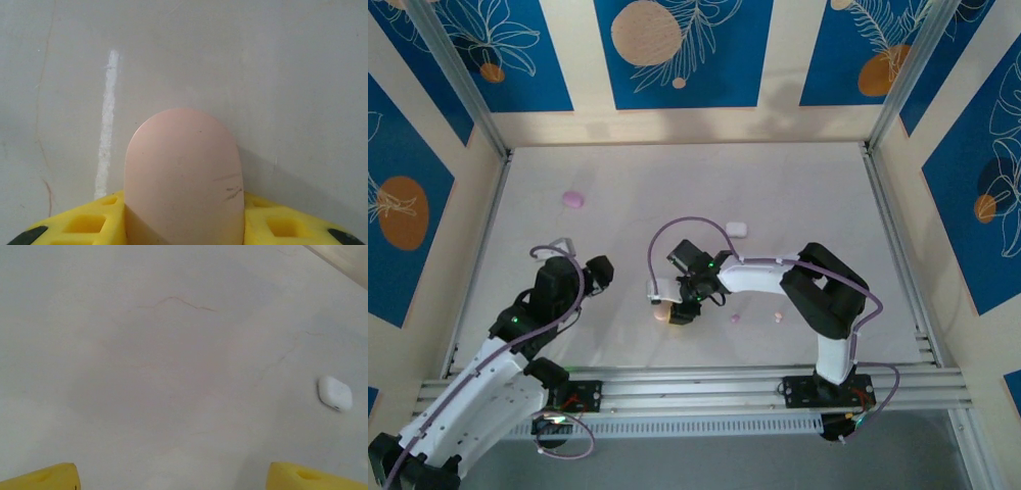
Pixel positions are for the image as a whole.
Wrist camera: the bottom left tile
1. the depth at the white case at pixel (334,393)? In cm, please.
40.3
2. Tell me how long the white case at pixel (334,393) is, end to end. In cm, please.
6.0
